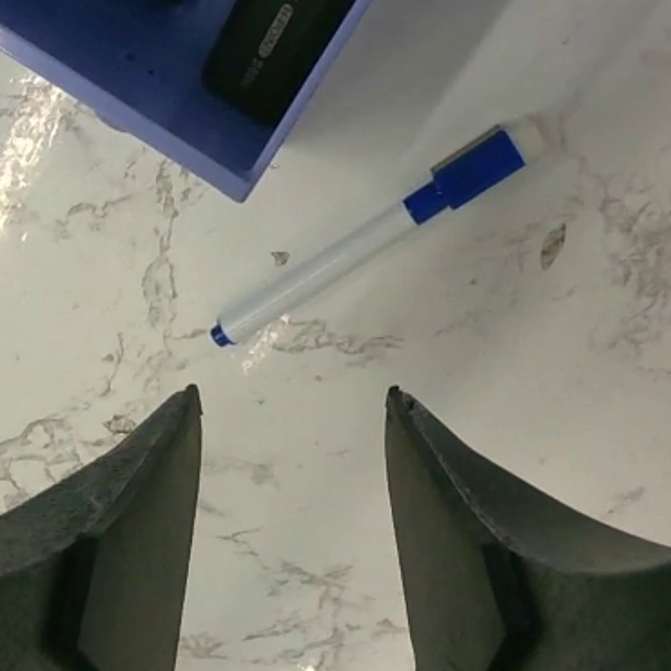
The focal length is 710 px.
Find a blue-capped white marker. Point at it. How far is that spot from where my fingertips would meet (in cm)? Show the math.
Where the fingertips would meet: at (291, 411), depth ~ 14.9 cm
Blue-capped white marker: at (463, 175), depth ~ 19.2 cm
Forward = object depth - fingertip depth = 19.2 - 14.9 = 4.3 cm
Right of the fingertips ~ 4.6 cm
Down from the fingertips ~ -5.8 cm
Total distance = sqrt(forward**2 + right**2 + down**2) = sqrt(4.3**2 + 4.6**2 + (-5.8)**2) = 8.6 cm
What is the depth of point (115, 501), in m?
0.089
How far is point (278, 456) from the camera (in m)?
0.241
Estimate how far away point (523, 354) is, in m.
0.221
